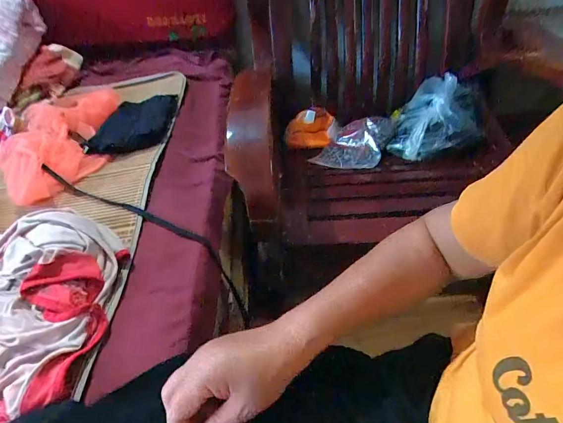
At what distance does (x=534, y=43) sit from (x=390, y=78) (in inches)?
12.26

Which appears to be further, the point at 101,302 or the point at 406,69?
the point at 406,69

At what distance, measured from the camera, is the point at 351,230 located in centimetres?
67.7

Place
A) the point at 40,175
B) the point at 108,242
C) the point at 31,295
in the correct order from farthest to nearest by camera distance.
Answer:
the point at 40,175 → the point at 108,242 → the point at 31,295

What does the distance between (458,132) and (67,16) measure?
1.018 metres

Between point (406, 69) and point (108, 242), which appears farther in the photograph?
point (406, 69)

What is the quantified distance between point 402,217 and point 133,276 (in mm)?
487

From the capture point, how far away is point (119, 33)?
0.910m

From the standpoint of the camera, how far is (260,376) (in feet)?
0.984

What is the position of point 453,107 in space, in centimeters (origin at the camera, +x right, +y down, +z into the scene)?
(39.9, -24.1, 81.6)

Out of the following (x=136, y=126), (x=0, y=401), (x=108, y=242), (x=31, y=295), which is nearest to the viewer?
(x=0, y=401)

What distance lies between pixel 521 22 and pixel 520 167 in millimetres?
708

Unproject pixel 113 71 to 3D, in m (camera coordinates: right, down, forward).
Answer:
(-0.505, -0.422, 1.059)

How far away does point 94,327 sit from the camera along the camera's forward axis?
39.9 centimetres

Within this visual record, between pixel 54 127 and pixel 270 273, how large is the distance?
54.1 cm

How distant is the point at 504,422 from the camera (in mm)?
235

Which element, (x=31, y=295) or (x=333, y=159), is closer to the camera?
(x=31, y=295)

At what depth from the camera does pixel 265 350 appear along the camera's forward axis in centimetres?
31.0

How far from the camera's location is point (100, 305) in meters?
0.435

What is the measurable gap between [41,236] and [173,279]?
182 mm

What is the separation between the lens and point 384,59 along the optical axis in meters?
0.899

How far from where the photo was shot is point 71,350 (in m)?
0.376

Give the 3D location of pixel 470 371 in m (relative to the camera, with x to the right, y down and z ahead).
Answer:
(0.164, 0.138, 0.305)
